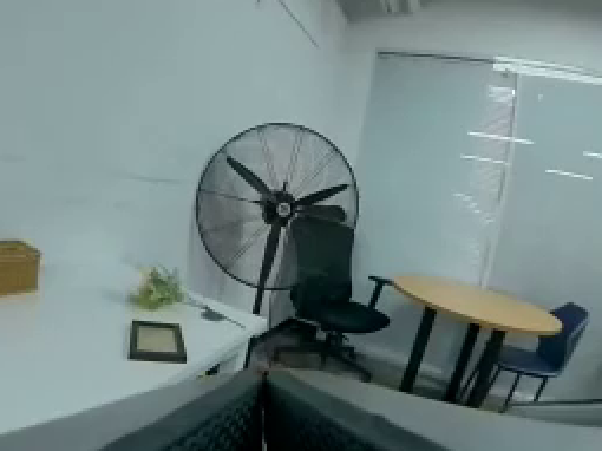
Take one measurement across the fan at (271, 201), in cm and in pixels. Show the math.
Physical size ≈ 74.8 cm
Endpoints: (212, 258), (331, 144)
Size in pixels = √((331 - 212)² + (258 - 144)²) = 165 px
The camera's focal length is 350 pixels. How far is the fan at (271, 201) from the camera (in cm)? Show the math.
Distance from the camera = focal length · physical size / size in pixels = 350 · 74.8 / 165 = 158.7 cm
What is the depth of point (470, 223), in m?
2.224
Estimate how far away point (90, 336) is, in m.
0.648
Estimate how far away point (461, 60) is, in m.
2.301
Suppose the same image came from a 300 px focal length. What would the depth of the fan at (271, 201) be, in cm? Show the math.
Distance from the camera = focal length · physical size / size in pixels = 300 · 74.8 / 165 = 136.0 cm
